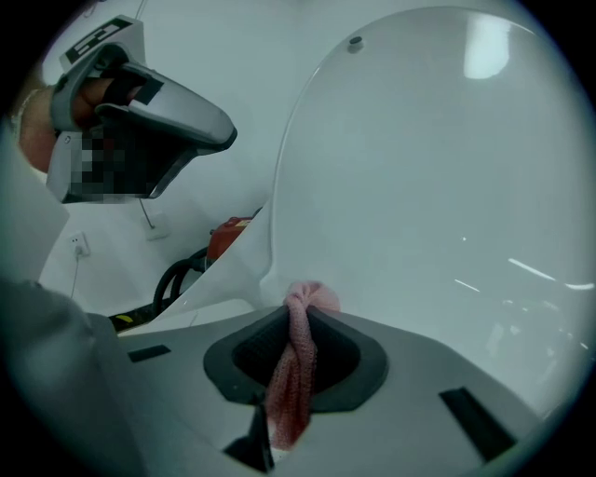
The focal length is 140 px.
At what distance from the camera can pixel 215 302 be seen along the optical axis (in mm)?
128

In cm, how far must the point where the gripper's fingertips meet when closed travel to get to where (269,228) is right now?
7.8

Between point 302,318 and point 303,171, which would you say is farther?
point 303,171

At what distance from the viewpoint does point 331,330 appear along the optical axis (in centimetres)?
7.1

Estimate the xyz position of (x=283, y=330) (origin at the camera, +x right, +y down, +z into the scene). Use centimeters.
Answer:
(-1.0, 6.6, 8.8)

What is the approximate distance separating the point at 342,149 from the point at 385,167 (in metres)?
0.038

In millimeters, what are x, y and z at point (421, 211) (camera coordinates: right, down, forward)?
(84, -17, 77)

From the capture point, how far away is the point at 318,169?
4.55 inches

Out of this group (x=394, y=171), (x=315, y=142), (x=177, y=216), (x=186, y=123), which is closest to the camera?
(x=186, y=123)

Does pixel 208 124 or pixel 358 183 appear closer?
pixel 208 124

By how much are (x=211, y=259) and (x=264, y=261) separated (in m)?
0.286

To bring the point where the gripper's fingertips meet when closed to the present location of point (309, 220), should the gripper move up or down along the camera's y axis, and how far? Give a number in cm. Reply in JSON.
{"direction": "up", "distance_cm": 6.8}

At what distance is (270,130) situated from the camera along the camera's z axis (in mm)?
561

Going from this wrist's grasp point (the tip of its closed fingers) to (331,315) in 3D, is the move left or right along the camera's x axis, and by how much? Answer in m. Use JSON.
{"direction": "right", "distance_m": 0.030}

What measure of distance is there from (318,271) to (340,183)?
0.254 ft

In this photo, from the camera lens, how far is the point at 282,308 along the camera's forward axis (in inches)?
3.81

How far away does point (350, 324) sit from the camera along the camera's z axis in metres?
0.072

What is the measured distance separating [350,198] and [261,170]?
0.619 metres

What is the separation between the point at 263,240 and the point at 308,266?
0.058 metres

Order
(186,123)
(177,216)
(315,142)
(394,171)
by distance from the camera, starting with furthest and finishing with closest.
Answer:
(177,216) → (315,142) → (394,171) → (186,123)

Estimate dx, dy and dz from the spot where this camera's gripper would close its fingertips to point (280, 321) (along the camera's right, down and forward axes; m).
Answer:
(-0.004, 0.004, -0.021)

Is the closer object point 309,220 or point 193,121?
point 193,121

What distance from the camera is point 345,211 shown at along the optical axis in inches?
4.25

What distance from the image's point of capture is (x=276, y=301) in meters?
0.134

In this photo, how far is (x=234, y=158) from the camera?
0.523 meters

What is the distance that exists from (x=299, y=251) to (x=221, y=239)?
0.967ft

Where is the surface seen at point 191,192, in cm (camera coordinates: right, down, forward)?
(-41.6, -17.4, 46.4)
